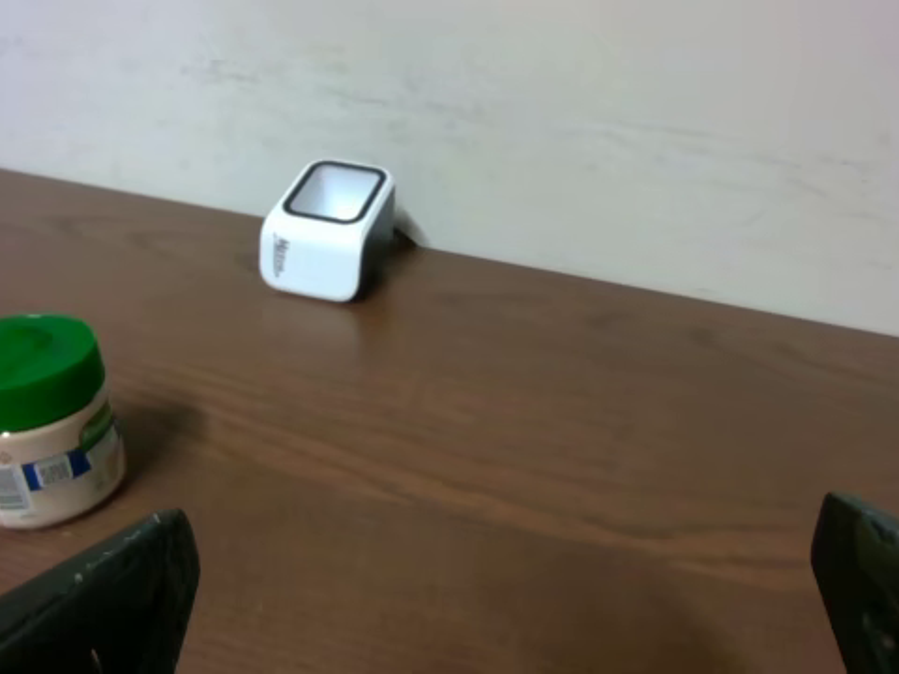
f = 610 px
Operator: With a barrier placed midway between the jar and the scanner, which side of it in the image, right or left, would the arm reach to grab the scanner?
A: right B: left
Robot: A
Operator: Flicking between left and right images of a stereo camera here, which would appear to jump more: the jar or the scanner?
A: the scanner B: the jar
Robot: B
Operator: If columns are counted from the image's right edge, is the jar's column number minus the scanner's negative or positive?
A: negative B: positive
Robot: B
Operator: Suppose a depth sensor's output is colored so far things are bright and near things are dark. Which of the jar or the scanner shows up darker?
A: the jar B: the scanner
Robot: A
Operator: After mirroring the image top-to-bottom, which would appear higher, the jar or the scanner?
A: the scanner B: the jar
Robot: B
